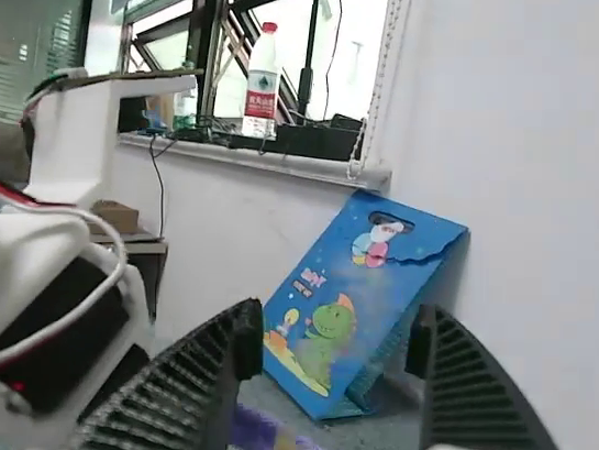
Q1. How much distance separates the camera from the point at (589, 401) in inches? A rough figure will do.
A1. 18 inches

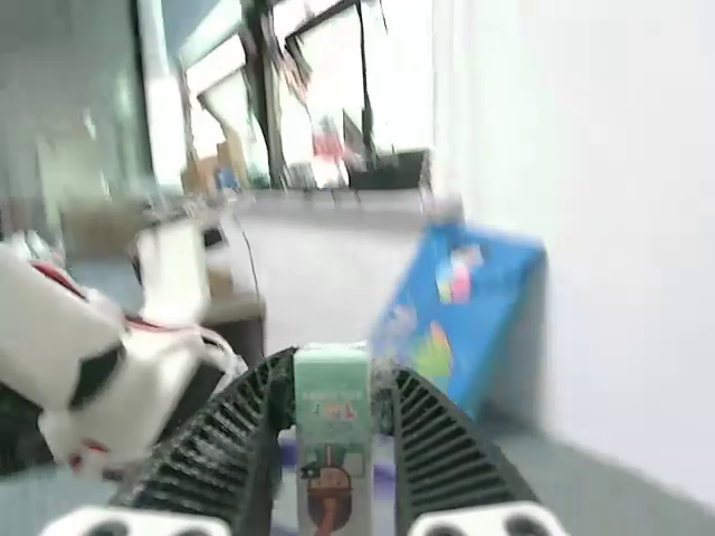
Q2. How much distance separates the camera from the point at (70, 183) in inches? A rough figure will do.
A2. 91 inches

